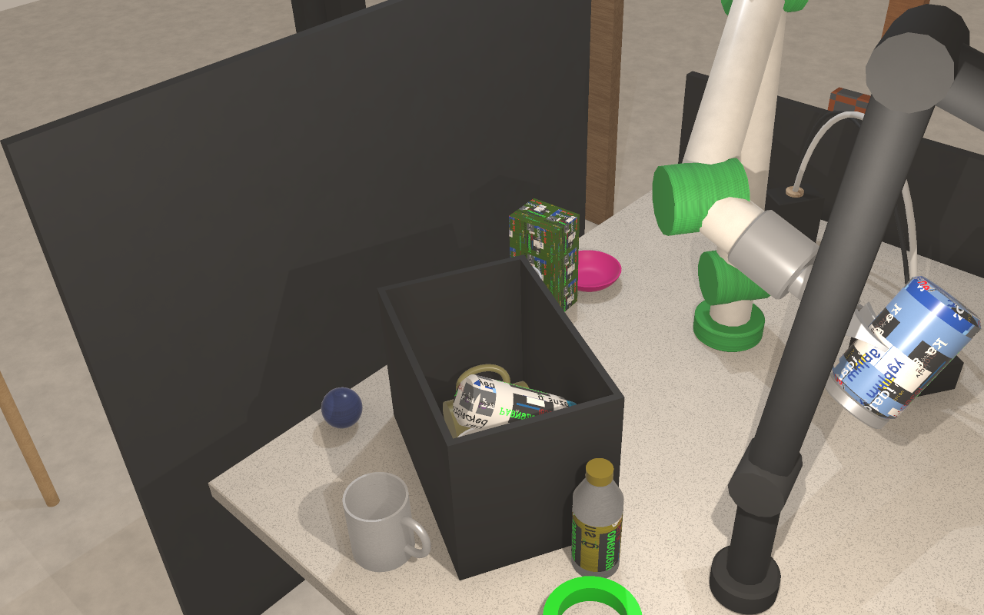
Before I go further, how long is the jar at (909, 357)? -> ~15.2 centimeters
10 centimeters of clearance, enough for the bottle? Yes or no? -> Yes
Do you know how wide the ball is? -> ~5.5 centimeters
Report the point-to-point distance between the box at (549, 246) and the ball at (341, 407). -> ~39.2 centimeters
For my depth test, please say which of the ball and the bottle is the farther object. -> The ball
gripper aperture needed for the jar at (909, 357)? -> ~8.0 centimeters
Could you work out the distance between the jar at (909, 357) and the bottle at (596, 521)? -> ~36.5 centimeters
